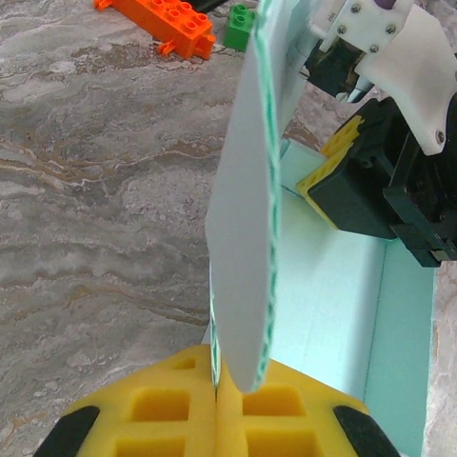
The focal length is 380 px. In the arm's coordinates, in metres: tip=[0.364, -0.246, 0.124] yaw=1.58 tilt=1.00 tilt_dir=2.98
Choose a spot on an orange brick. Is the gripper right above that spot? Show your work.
Orange brick: pixel (171, 21)
Going straight down, the gripper lands at: (214, 369)
Error right in the picture ~ -0.014 m
Error up in the picture ~ 0.267 m
Picture right, in the arm's axes = (cos(yaw), sin(yaw)) = (cos(1.58), sin(1.58)) = (-0.009, 1.000)
Picture up, in the arm's axes = (-sin(yaw), cos(yaw)) = (-1.000, -0.009)
Move = error right * picture right + error up * picture up = -0.014 * (-0.009, 1.000) + 0.267 * (-1.000, -0.009) = (-0.267, -0.016) m
Target = tip + move = (0.364, -0.246) + (-0.267, -0.016) = (0.097, -0.262) m
Length of the move = sqrt((-0.267)**2 + (-0.016)**2) = 0.267 m
Lined up (within 0.02 m)? 0.267 >= 0.02, so no
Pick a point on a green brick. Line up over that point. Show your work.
Green brick: pixel (241, 18)
Going straight down, the gripper lands at: (214, 369)
Error right in the picture ~ 0.044 m
Error up in the picture ~ 0.294 m
Picture right, in the arm's axes = (cos(yaw), sin(yaw)) = (cos(1.58), sin(1.58)) = (-0.009, 1.000)
Picture up, in the arm's axes = (-sin(yaw), cos(yaw)) = (-1.000, -0.009)
Move = error right * picture right + error up * picture up = 0.044 * (-0.009, 1.000) + 0.294 * (-1.000, -0.009) = (-0.294, 0.041) m
Target = tip + move = (0.364, -0.246) + (-0.294, 0.041) = (0.070, -0.205) m
Length of the move = sqrt((-0.294)**2 + 0.041**2) = 0.297 m
Lined up already (within 0.02 m)? 0.297 >= 0.02, so no
